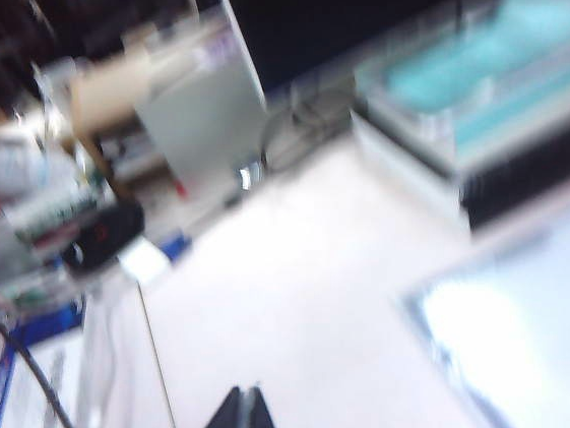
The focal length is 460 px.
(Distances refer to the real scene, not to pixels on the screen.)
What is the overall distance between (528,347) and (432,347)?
70 mm

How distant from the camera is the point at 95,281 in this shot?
0.56 metres

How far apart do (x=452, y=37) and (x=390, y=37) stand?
0.543ft

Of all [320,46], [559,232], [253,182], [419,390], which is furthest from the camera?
[253,182]

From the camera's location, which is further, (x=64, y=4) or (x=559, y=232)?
(x=64, y=4)

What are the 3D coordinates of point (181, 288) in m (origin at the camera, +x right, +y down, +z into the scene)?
(-0.114, 0.082, 0.510)

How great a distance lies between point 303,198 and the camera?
1.825ft

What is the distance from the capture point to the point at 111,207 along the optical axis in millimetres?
588

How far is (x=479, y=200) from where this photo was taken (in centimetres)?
42.6

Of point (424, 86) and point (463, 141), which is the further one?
point (424, 86)

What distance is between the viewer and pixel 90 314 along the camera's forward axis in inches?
19.79

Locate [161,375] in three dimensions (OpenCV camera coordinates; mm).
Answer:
(-116, 152, 435)

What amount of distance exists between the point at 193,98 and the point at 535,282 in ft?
1.30

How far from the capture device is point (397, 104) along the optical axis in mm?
464

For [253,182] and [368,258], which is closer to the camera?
[368,258]

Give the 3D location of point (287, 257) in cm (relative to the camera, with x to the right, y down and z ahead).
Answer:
(0.2, 4.7, 49.5)

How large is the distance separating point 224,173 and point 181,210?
7.5 centimetres

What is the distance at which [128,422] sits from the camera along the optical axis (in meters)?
0.41

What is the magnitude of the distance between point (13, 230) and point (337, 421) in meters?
0.45

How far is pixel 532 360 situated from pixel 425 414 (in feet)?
0.29

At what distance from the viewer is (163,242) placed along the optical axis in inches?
22.11

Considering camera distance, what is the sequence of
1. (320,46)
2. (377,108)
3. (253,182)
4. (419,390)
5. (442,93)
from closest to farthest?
(419,390) → (320,46) → (442,93) → (377,108) → (253,182)

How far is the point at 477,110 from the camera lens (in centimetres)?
42.2
